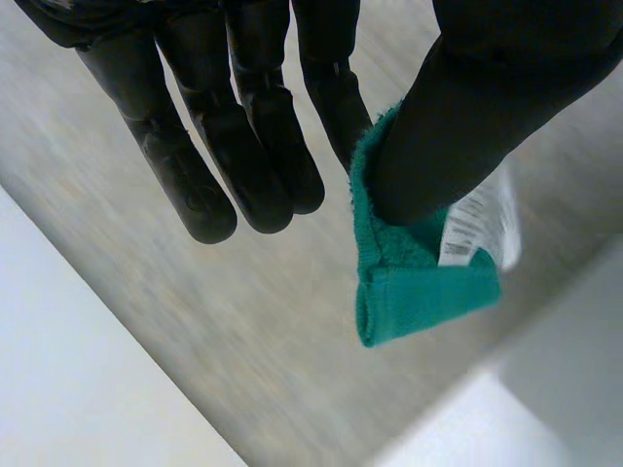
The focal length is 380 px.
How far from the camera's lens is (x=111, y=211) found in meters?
0.59

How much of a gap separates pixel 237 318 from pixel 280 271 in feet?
0.33

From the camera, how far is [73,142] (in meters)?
0.59

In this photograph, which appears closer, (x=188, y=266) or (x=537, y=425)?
(x=537, y=425)

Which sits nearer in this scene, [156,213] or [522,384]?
[522,384]

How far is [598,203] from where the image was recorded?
56.5 cm

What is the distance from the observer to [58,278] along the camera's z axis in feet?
1.85

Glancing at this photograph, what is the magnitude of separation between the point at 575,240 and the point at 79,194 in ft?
2.50

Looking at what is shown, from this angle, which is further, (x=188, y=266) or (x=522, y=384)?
(x=188, y=266)

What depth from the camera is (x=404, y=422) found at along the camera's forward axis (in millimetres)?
576

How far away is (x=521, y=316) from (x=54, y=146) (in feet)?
2.50

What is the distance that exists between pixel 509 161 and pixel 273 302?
416 mm

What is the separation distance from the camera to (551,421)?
396 millimetres

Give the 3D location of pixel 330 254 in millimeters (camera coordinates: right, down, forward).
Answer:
(27, 27, 582)

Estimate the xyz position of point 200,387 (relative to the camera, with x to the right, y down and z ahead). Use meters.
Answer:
(-0.175, 0.236, 0.594)

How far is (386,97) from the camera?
580 millimetres

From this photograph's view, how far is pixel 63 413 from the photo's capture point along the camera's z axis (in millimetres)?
440
